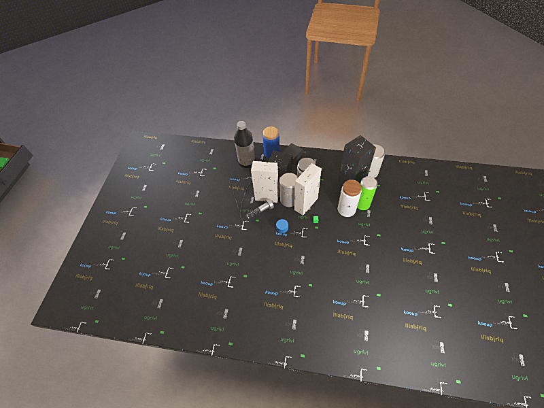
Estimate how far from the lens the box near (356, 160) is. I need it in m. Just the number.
1.16
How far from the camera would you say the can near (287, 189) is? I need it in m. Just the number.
1.18
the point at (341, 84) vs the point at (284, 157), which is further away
point at (341, 84)
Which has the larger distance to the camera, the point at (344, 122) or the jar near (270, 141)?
point at (344, 122)
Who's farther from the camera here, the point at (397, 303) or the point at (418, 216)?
point at (418, 216)
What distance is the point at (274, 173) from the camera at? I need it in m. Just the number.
1.15
